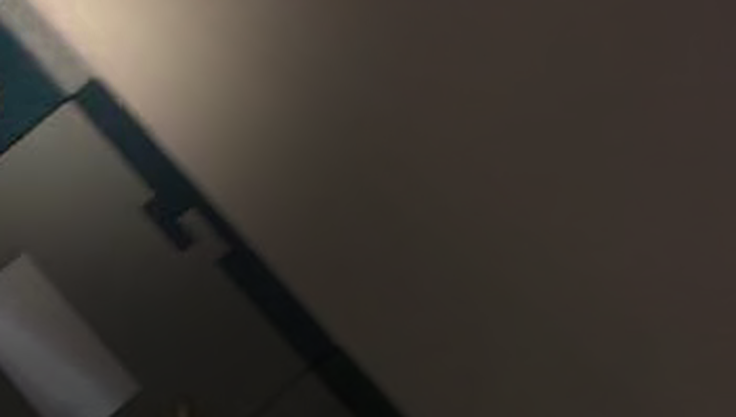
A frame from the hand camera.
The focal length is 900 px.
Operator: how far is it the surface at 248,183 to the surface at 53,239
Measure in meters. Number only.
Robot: 0.109
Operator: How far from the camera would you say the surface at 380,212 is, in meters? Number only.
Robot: 0.334
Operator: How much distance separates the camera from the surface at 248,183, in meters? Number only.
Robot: 0.328
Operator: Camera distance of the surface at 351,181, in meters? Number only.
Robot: 0.335
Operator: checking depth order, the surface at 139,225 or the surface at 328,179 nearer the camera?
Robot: surface at 139,225
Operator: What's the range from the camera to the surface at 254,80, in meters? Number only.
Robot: 0.339
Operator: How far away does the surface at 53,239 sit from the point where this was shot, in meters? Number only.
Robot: 0.227
